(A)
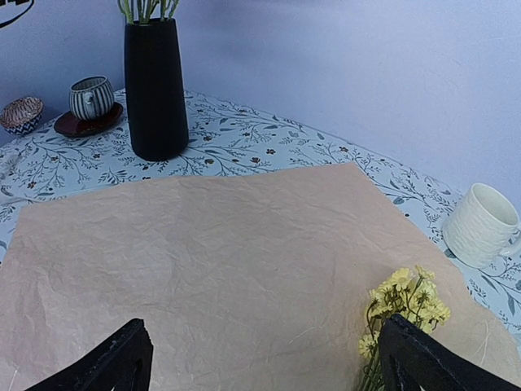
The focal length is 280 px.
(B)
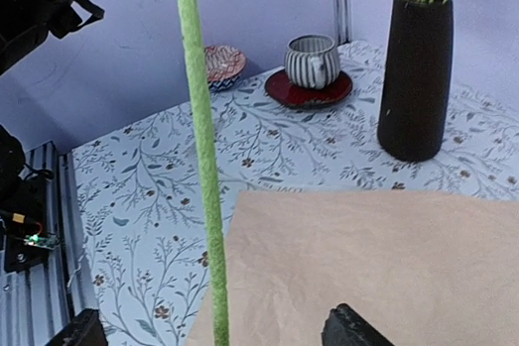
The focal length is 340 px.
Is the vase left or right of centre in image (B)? Right.
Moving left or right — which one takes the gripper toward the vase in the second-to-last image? Left.
